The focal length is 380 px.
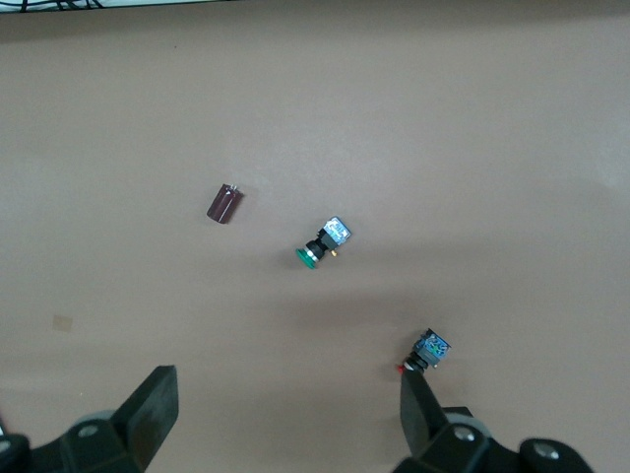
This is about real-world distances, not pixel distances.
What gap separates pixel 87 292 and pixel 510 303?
63.8cm

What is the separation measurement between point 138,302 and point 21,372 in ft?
0.739

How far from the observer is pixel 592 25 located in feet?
1.713

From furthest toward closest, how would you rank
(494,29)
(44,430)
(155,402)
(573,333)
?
1. (44,430)
2. (573,333)
3. (494,29)
4. (155,402)

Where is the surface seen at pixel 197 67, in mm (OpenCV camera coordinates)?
(-172, -244, 542)

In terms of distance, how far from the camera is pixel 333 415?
1.919 feet

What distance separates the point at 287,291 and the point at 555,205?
1.340 ft

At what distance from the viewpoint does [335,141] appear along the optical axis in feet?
1.791

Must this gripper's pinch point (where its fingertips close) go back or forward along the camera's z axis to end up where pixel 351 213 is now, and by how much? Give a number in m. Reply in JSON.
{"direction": "forward", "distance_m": 0.391}

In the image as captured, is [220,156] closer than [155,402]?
No

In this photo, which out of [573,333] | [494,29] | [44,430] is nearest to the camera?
[494,29]

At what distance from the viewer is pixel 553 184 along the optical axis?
1.781 ft

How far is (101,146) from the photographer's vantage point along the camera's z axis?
0.557 meters

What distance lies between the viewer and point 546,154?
1.769ft

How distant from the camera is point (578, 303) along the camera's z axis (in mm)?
558

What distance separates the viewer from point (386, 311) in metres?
0.567

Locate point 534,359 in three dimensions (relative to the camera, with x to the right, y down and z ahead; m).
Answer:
(0.325, 0.182, 0.567)

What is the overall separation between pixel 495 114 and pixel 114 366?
0.682m

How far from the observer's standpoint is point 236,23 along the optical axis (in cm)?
53.5

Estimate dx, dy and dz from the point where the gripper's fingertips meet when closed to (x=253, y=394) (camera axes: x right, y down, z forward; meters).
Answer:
(-0.088, 0.182, 0.422)

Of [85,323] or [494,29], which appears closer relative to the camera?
[494,29]

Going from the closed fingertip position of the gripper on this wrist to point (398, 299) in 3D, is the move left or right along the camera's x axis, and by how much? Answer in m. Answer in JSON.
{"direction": "right", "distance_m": 0.130}

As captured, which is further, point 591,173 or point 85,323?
point 85,323

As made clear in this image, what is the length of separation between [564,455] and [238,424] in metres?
0.581

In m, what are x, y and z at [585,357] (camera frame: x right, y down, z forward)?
(0.401, 0.178, 0.565)

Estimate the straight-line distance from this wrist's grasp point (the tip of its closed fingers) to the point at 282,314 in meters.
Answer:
0.414

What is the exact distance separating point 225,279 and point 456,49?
1.529ft
